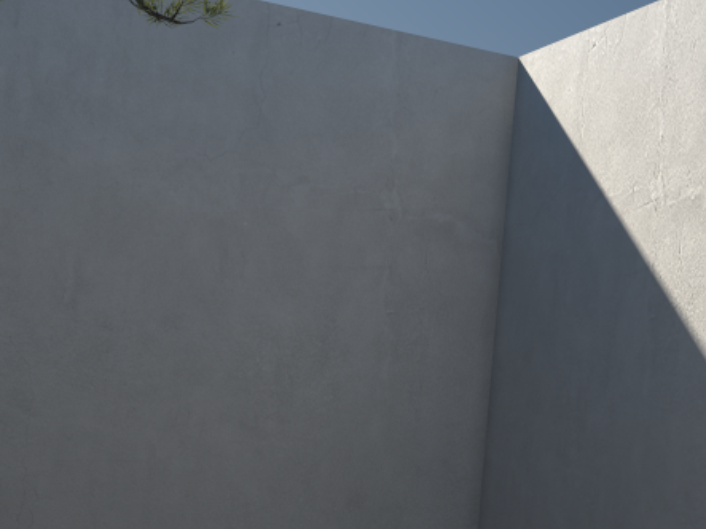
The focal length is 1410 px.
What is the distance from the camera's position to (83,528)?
588 cm

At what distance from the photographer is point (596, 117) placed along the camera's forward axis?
5.97 m

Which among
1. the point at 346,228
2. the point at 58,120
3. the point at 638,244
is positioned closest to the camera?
the point at 638,244

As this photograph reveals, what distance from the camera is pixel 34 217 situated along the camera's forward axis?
5.90 meters

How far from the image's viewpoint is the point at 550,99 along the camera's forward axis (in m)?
6.38

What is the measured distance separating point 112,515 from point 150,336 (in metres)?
0.76

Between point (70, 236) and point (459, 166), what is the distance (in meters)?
1.79

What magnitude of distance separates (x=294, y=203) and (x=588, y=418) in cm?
162

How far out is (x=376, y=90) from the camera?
6.47m

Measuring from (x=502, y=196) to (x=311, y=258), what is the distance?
100 centimetres

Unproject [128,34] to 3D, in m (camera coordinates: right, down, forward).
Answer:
(-0.91, -0.93, 6.09)

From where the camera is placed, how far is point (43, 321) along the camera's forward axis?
19.3ft

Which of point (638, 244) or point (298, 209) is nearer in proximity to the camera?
point (638, 244)

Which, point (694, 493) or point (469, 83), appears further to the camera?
point (469, 83)

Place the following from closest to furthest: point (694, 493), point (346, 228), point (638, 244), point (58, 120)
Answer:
point (694, 493) < point (638, 244) < point (58, 120) < point (346, 228)

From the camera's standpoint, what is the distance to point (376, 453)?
6.36 meters

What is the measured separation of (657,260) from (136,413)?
2.25 meters

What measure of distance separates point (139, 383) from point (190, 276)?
50 cm

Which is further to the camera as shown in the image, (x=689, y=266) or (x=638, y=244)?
(x=638, y=244)

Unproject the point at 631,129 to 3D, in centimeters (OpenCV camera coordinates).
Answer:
(112, -54, 569)

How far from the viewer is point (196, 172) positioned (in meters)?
6.15

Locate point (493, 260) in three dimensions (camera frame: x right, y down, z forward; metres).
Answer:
(0.66, -0.02, 6.63)

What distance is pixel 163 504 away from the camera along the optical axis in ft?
19.7
